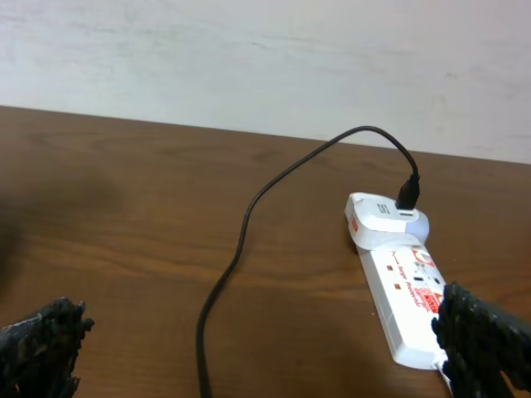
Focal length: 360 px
Right now, the black plug is 12 in from the gripper tips.
